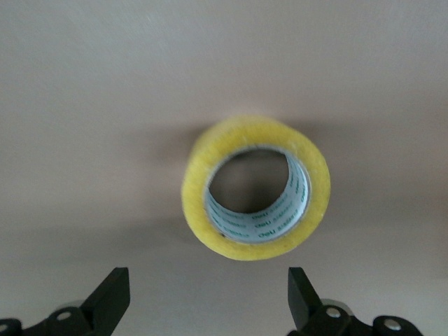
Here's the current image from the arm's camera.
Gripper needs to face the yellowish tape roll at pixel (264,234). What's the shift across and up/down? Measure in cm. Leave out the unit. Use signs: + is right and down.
(4.3, -0.4)

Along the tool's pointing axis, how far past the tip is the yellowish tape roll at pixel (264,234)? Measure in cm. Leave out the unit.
6.4

